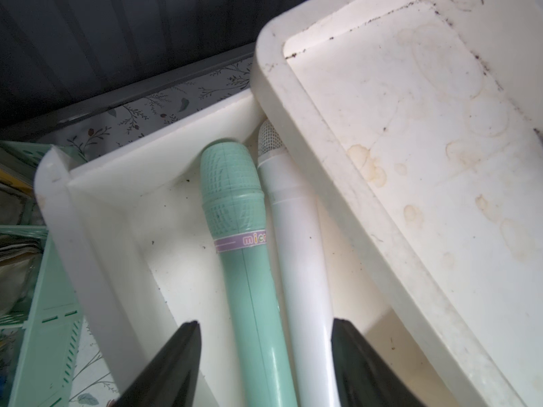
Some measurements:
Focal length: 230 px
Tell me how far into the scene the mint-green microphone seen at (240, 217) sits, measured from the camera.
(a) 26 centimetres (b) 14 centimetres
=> b
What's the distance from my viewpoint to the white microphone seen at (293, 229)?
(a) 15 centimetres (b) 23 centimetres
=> a
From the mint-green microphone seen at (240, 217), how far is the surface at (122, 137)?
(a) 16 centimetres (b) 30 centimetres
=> b
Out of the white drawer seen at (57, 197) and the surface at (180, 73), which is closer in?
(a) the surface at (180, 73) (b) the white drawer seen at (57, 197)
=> b
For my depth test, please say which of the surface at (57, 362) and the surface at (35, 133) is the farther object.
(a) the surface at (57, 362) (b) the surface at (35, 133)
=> b
